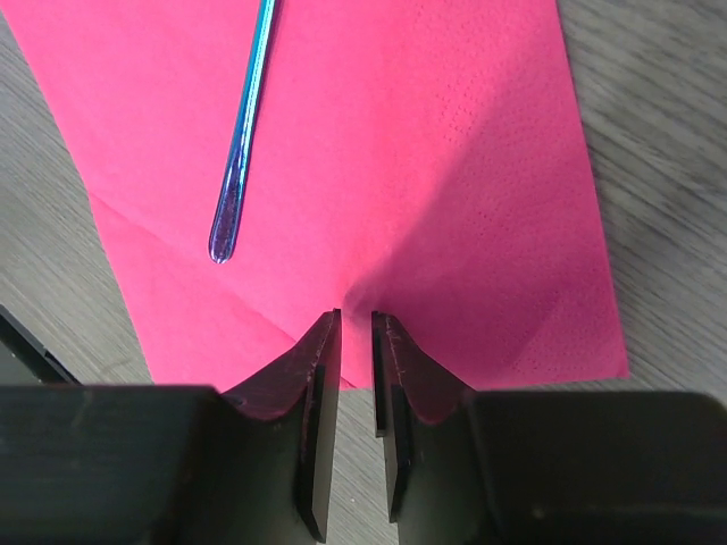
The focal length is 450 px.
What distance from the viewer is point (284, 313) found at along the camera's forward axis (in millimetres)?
171

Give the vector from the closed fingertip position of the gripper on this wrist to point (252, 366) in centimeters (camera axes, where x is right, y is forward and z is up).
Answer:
(-4.6, 4.2, -2.3)

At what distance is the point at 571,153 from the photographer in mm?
107

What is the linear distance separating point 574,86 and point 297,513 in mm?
107

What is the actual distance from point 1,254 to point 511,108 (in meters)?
0.307

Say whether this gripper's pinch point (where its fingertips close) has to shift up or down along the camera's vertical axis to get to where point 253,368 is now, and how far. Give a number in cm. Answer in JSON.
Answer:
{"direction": "down", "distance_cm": 2.4}

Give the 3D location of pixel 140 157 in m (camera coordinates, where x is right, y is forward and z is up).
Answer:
(-0.091, 0.179, 0.046)

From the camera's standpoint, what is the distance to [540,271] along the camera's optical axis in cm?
12.1

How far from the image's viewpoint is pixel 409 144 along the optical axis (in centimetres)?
12.5

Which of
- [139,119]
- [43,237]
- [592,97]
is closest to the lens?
[592,97]

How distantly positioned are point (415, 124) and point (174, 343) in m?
0.159

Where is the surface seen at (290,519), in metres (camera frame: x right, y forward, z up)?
(-0.012, 0.073, -0.041)

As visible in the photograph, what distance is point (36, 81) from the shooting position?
7.63 inches

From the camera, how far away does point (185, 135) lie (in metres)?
0.163

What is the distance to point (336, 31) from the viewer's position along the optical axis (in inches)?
4.84

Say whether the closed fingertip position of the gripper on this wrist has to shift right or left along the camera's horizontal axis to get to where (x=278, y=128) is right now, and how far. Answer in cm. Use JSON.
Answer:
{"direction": "left", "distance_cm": 2.5}

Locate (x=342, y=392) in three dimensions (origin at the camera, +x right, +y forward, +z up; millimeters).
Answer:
(-9, 175, -47)

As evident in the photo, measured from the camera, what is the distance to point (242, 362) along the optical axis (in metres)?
0.194

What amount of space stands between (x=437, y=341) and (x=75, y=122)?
17.7 cm

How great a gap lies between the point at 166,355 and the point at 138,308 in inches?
1.08

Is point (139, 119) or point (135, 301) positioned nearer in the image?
point (139, 119)

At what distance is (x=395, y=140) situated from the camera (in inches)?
4.97

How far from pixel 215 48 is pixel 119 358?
18.4 cm

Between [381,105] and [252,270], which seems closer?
[381,105]

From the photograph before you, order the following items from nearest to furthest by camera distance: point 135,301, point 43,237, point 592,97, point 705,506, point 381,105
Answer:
1. point 705,506
2. point 592,97
3. point 381,105
4. point 135,301
5. point 43,237

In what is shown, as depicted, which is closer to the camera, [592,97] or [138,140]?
[592,97]

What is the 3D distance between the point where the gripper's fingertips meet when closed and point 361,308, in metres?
0.006
